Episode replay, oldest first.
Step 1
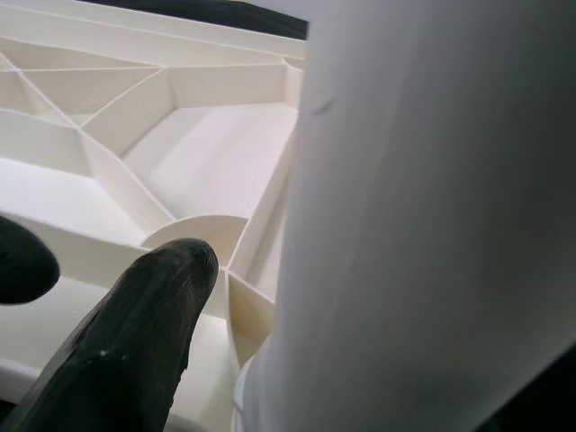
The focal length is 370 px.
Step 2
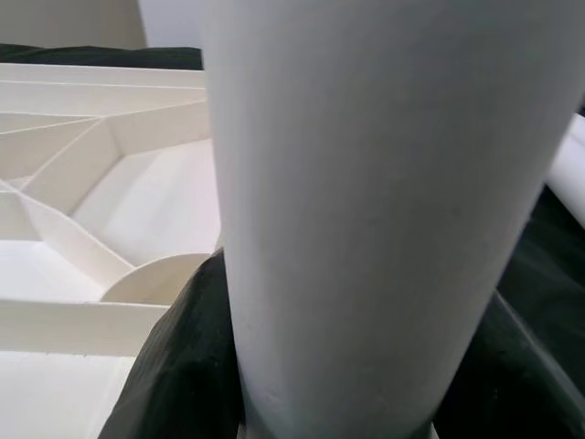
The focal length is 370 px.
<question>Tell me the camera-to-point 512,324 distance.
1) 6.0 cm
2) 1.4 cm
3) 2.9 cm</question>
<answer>1</answer>
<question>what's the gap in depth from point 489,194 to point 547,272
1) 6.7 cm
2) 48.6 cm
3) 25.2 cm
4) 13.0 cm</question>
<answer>4</answer>
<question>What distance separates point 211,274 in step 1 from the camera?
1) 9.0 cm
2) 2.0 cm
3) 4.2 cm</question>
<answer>1</answer>
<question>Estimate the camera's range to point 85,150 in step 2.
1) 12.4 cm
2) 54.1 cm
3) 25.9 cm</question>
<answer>3</answer>
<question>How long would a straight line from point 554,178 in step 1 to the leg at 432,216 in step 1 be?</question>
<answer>1.6 cm.</answer>
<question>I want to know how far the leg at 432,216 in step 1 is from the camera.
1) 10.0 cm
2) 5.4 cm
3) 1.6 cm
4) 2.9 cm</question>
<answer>2</answer>
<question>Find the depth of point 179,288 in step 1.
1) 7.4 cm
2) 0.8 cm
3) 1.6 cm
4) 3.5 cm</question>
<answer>1</answer>
